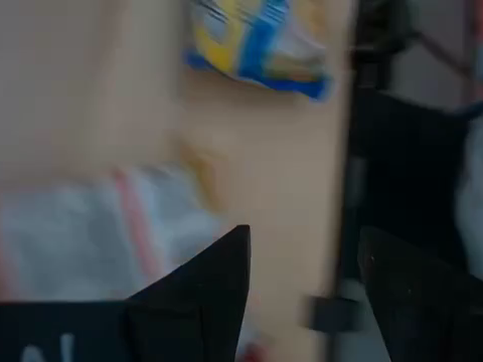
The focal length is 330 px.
left or right of the gripper, the yellow-and-blue plastic ramen packet @ column 258, row 36? left
Along the approach vector, what's the offset from the TCP to the yellow-and-blue plastic ramen packet @ column 258, row 36 in millimeters? 152 mm
camera view, up or down, to get the fingers pointed at the yellow-and-blue plastic ramen packet @ column 258, row 36 up
